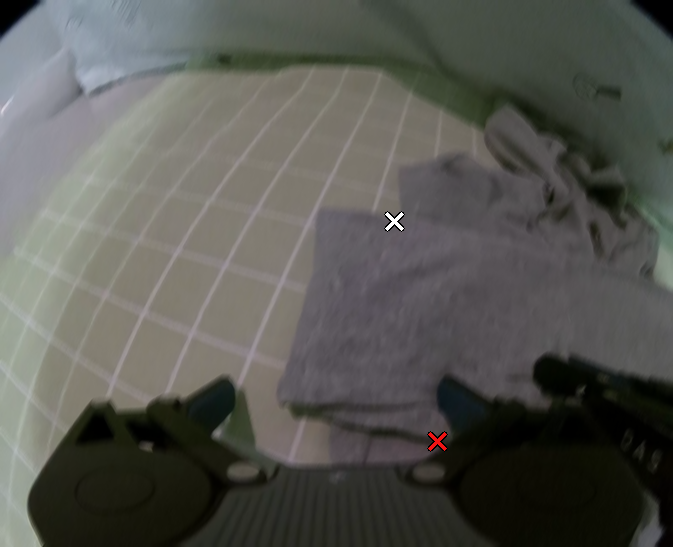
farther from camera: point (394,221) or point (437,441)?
Point (394,221).
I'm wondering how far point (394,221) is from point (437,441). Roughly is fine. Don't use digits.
Fourteen centimetres.
